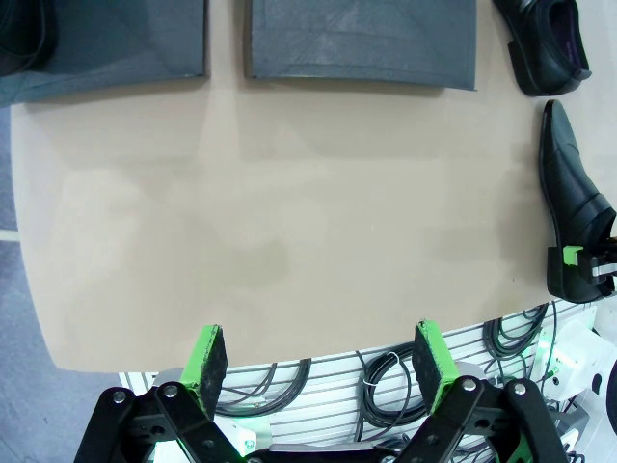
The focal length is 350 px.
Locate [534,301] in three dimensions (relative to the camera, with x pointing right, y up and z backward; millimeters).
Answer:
(332, -98, -428)

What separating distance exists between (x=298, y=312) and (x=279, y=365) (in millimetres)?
203

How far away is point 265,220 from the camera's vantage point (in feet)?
1.114

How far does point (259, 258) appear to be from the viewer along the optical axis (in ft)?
1.132

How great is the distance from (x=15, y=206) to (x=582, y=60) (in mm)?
682

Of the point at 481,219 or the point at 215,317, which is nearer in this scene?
the point at 215,317

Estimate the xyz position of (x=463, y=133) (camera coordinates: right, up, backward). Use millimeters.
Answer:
(179, 116, -362)

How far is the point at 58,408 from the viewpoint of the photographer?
1169mm

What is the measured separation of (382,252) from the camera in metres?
0.367

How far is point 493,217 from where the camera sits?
1.273 ft

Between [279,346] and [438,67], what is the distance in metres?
0.326

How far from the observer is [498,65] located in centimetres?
35.7

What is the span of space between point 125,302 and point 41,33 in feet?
0.895

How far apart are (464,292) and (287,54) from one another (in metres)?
0.334

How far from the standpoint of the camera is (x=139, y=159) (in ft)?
1.005

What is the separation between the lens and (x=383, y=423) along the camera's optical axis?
0.560 meters

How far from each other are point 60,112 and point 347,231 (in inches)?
13.01

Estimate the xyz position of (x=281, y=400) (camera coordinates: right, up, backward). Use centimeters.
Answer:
(-4.2, -26.9, -52.1)

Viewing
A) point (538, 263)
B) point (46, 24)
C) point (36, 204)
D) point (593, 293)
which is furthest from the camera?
point (538, 263)

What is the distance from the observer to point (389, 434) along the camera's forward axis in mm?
581

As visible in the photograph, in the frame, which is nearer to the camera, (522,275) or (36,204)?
(36,204)

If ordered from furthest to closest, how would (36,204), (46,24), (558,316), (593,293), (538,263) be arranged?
(558,316) → (538,263) → (593,293) → (36,204) → (46,24)

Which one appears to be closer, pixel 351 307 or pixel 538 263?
pixel 351 307
